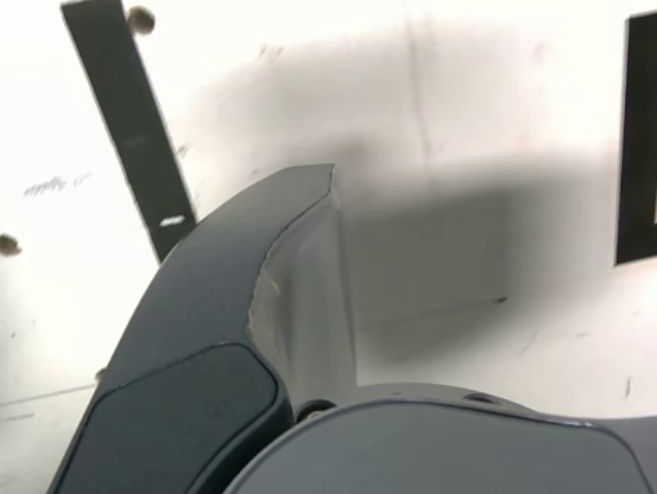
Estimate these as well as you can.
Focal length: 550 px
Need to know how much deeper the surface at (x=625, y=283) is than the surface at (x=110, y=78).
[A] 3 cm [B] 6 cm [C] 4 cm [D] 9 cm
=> [B]
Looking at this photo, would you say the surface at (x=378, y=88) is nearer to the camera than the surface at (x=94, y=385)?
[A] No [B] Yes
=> [B]
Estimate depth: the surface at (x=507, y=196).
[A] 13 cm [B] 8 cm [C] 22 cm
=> [C]
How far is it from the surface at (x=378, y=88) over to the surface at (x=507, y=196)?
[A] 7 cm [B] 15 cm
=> [A]
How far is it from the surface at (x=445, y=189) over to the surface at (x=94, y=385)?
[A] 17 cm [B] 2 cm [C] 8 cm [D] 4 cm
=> [A]
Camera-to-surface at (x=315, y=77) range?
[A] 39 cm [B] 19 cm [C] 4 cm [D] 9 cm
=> [B]
